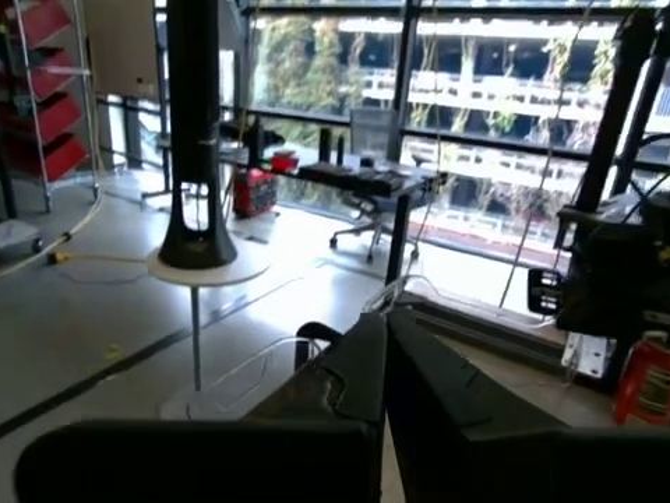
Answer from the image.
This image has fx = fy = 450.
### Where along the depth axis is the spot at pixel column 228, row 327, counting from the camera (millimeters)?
2296 millimeters.

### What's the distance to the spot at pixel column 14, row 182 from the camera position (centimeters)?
385.6 centimeters.

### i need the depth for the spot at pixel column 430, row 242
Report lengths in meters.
3.434 meters.

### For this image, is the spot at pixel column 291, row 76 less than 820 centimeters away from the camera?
Yes.

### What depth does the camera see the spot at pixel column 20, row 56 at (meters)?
3.296 meters.

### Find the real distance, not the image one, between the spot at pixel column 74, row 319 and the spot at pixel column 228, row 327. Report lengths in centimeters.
77.2 centimeters.

